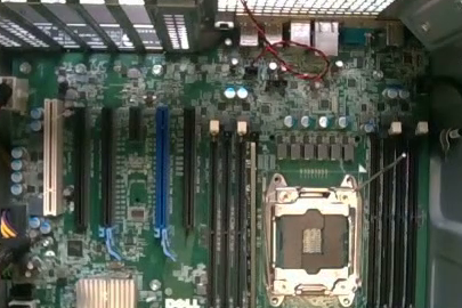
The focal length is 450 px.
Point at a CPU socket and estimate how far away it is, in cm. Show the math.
Location: (313, 225)
Opposite edges: (311, 294), (313, 188)
Span in the image = √((313 - 311)² + (294 - 188)²) = 106 px
Real span ≈ 8.2 cm
Distance from the camera = focal length × real span / span in the image = 450 × 8.2 / 106 = 34.8 cm
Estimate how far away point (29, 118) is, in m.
0.342
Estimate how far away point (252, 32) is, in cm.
33.0
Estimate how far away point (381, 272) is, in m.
0.350
